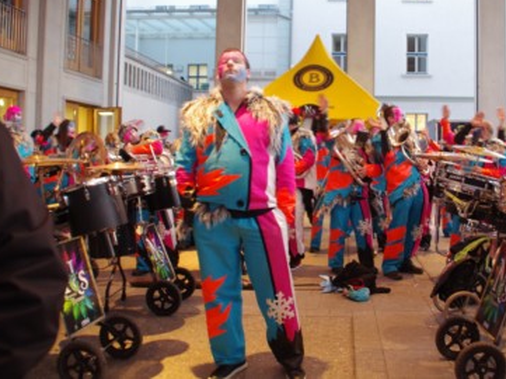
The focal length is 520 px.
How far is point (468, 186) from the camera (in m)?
3.030
